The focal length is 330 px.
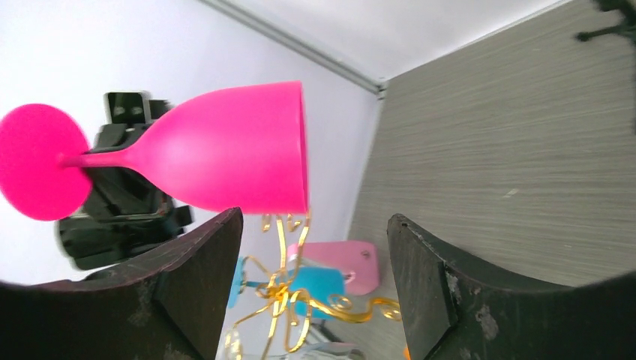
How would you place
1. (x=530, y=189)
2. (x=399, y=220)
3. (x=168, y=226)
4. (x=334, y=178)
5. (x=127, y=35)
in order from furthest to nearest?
(x=334, y=178)
(x=127, y=35)
(x=530, y=189)
(x=168, y=226)
(x=399, y=220)

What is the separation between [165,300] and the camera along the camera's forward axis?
0.076m

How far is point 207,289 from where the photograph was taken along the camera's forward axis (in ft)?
0.341

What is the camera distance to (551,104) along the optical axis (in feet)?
1.632

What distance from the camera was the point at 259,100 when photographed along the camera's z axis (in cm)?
17.2

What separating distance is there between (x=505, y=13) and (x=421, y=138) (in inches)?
11.11

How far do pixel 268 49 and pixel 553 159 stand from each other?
2.287 ft

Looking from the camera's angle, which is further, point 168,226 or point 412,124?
point 412,124

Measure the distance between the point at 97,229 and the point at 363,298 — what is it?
0.562 m

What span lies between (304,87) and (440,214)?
0.519 meters

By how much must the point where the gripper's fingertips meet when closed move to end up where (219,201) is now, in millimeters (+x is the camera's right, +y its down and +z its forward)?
(-53, -5, 33)

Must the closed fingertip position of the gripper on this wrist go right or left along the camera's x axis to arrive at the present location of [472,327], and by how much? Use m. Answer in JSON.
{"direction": "right", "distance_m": 0.035}

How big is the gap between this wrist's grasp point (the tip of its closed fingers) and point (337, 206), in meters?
0.814

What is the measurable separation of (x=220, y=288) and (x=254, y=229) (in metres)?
0.743

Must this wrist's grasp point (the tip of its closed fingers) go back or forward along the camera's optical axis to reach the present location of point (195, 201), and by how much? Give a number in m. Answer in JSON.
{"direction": "forward", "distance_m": 0.038}

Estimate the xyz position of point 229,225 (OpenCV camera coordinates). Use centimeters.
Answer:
(-3.6, 1.8, 12.9)

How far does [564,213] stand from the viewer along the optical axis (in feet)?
1.430

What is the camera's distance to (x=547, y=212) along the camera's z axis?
455mm

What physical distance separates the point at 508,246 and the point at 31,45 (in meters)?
0.935

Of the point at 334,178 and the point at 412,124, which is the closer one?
the point at 412,124

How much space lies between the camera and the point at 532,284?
0.069 metres

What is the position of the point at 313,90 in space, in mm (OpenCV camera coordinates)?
(-19, -259, 927)

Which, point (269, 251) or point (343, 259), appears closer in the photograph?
point (343, 259)

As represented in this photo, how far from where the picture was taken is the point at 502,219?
510 millimetres

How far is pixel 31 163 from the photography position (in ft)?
0.630

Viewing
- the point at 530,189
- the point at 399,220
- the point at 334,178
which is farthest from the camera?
the point at 334,178

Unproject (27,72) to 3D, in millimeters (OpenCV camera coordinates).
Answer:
(-569, -211, 625)
